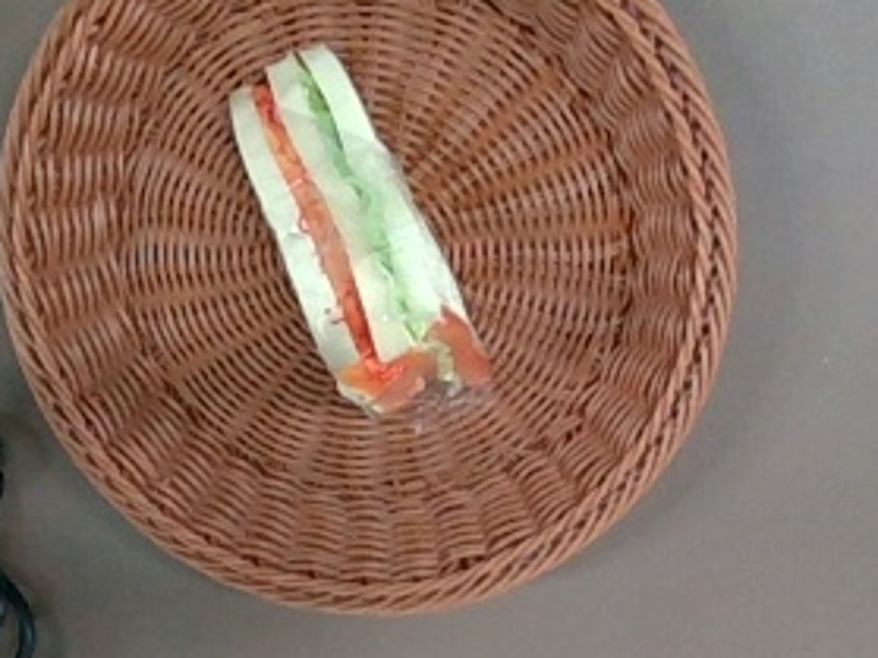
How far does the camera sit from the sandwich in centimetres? 43.8
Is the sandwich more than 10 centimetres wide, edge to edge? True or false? false
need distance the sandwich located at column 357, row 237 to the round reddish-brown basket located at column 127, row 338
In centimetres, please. 14.3
